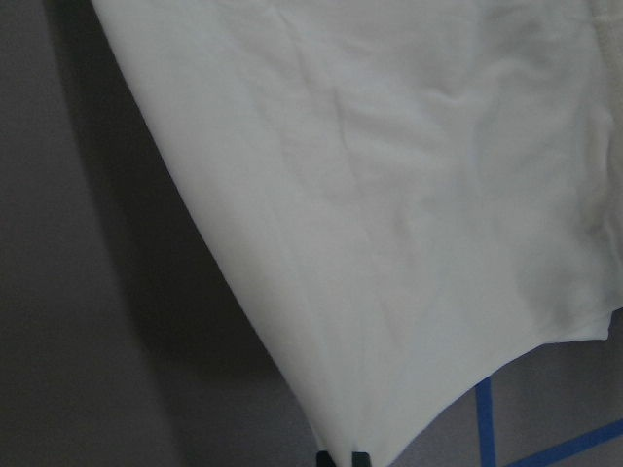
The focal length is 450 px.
The point at (505,237) sits 24.7cm from the camera.
The point at (546,147) appears at a camera distance of 26.0cm.
The image puts the point at (151,161) at a depth of 18.4cm.
Looking through the camera, the point at (324,153) is about 20.4cm away.
The camera is separated from the point at (146,421) by 18.5cm.
The point at (78,420) has a depth from the camera of 17.6cm.
